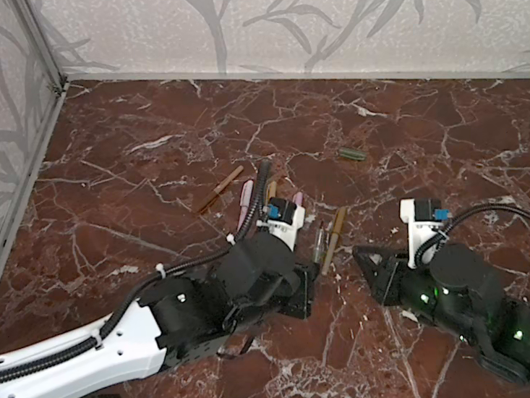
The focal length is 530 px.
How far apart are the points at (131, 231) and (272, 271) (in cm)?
50.7
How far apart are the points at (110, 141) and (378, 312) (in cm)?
64.1
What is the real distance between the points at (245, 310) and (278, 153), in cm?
52.1
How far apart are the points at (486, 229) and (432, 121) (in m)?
0.266
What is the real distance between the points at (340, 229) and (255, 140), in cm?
27.3
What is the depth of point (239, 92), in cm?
121.5
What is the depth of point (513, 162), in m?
1.092
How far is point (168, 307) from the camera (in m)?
0.552
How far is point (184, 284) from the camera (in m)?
0.581
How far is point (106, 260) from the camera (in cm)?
95.0
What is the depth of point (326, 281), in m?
0.924
